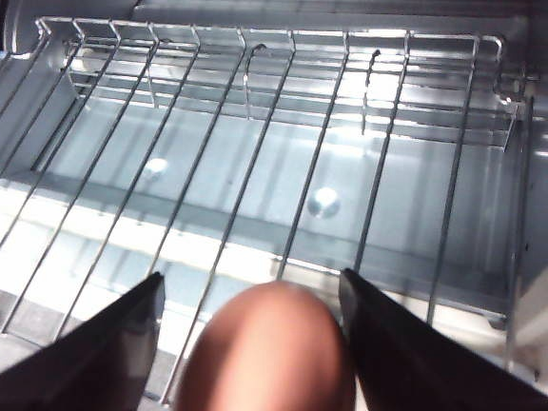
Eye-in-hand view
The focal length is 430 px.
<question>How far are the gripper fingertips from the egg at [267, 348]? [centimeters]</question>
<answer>Distance is 3.1 cm.</answer>
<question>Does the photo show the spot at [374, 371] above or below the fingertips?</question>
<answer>The spot at [374, 371] appears below the fingertips in the photo.</answer>
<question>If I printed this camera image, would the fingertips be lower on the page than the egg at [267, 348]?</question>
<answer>No.</answer>
